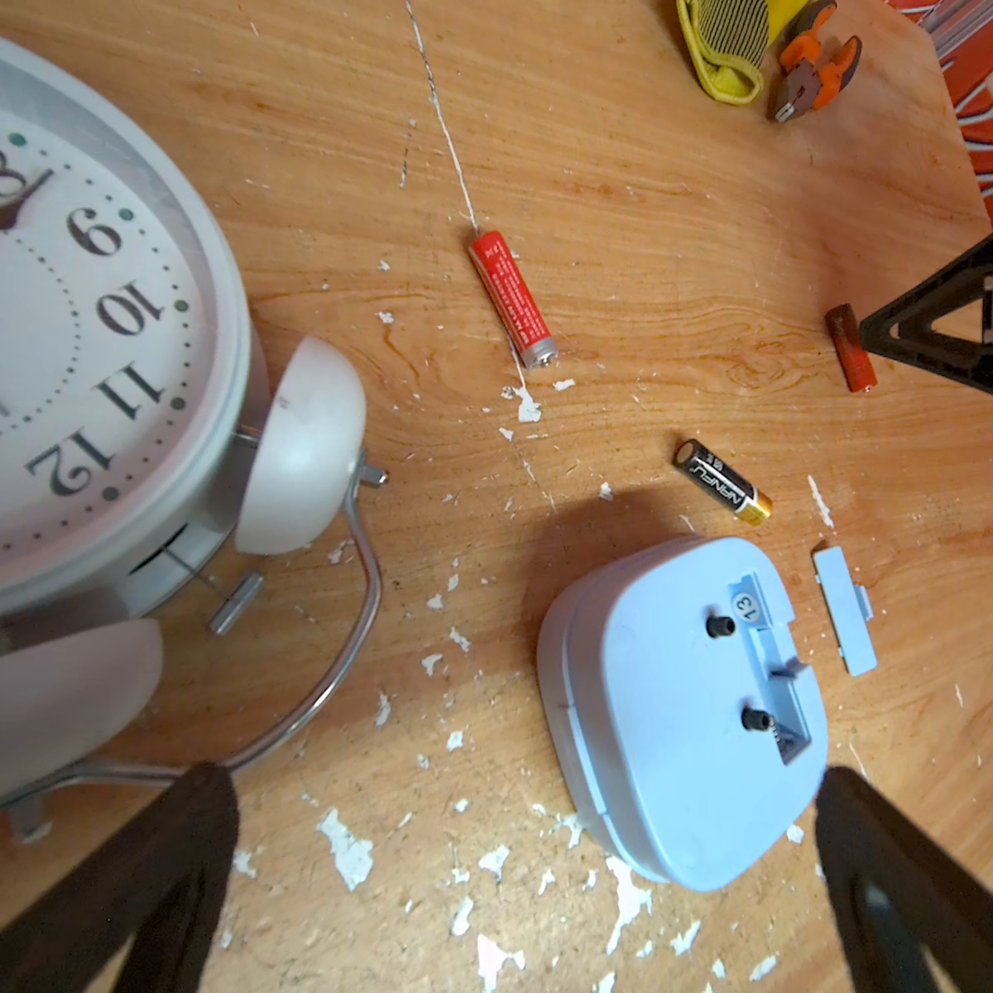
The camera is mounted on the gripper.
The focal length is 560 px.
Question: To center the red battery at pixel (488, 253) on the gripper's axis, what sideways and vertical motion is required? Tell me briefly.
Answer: The offset is 18 mm left and 66 mm up.

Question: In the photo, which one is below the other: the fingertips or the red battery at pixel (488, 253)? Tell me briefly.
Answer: In the photo, the fingertips are below the red battery at pixel (488, 253).

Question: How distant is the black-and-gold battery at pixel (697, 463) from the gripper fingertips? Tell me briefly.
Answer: Roughly 163 mm.

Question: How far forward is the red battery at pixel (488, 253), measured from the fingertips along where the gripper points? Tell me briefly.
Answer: Roughly 154 mm ahead of the tips.

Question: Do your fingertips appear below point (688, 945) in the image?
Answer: No.

